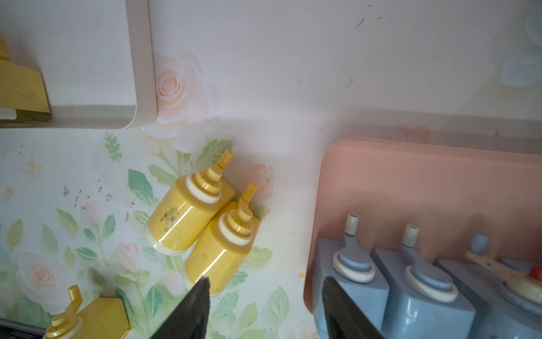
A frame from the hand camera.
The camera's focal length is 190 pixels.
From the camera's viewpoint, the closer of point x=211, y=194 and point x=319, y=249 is point x=211, y=194.
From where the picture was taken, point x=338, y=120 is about 0.21 metres away.
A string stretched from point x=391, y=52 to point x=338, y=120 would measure 0.08 metres.
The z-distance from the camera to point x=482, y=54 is 0.18 metres.
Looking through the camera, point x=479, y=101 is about 0.19 metres away.
